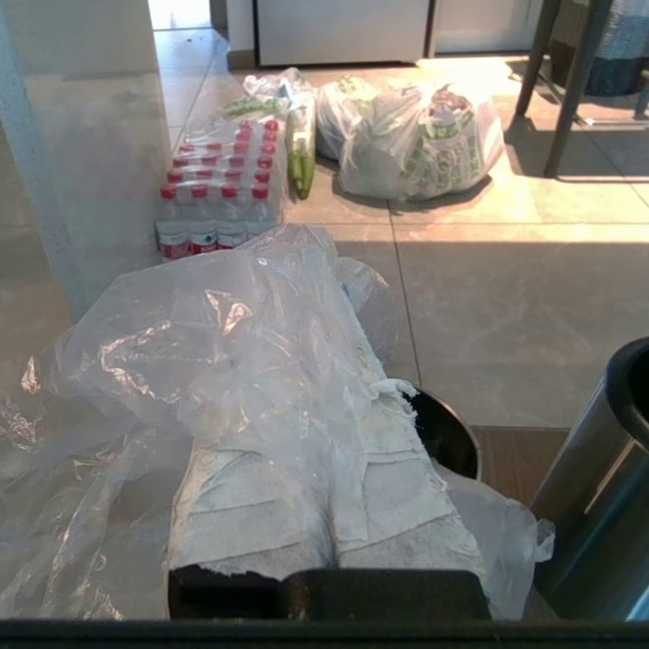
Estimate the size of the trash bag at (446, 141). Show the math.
Physical span ≈ 37.8 cm
Opposite edges: (347, 141), (502, 141)
Apparent span = 502 − 347 = 155 px
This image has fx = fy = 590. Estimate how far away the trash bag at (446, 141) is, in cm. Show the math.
Distance = focal length × physical span / apparent span = 590 × 37.8 / 155 = 143.9 cm
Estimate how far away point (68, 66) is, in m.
0.776
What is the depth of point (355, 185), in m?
1.491
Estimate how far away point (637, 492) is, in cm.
56.2
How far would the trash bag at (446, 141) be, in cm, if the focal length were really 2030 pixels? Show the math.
Distance = focal length × physical span / apparent span = 2030 × 37.8 / 155 = 495.1 cm
